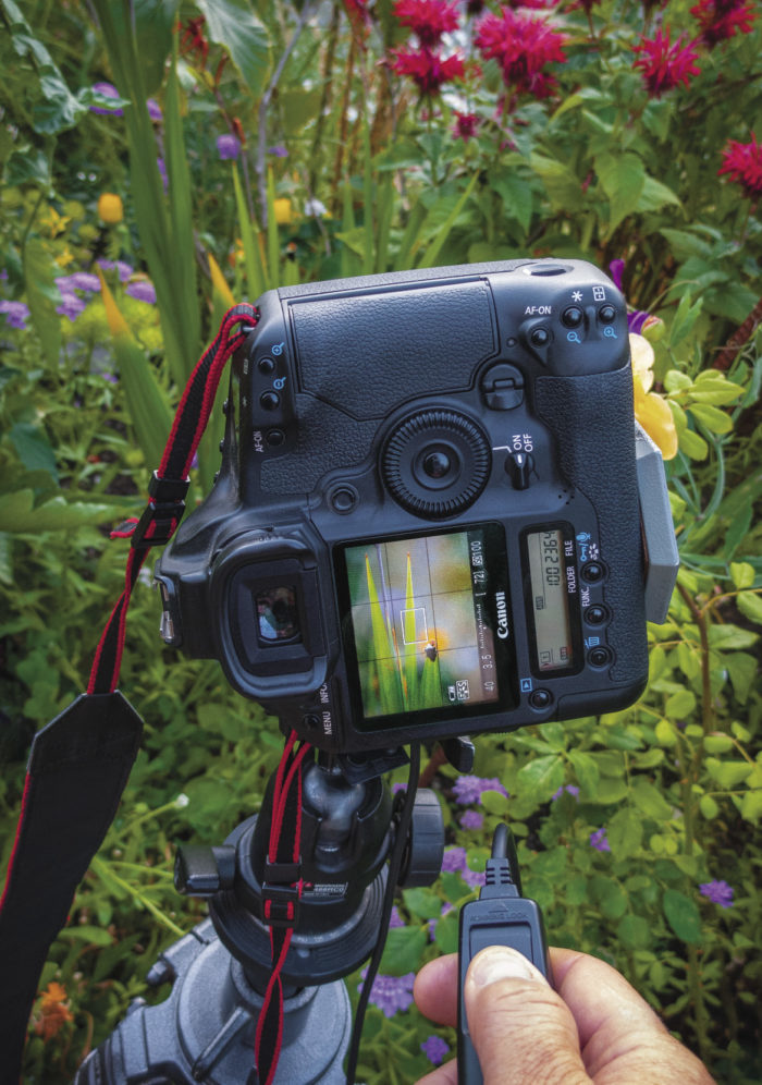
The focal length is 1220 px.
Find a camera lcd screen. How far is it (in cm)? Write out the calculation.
Position in the image: (430, 622)
Edge pixels: (421, 720), (439, 533)
Apparent span = sqrt((439 - 421)^2 + (720 - 533)^2) = 188 px
Real span ≈ 6.2 cm
Depth = focal length * real span / apparent span = 1220 * 6.2 / 188 = 40.2 cm
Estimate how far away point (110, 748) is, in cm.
45.8
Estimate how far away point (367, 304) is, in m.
0.39
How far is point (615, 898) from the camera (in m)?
0.59
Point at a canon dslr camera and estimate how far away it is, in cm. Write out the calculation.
Position in the image: (430, 508)
Edge pixels: (252, 695), (622, 299)
Apparent span = sqrt((622 - 252)^2 + (695 - 299)^2) = 542 px
Real span ≈ 17.7 cm
Depth = focal length * real span / apparent span = 1220 * 17.7 / 542 = 39.8 cm
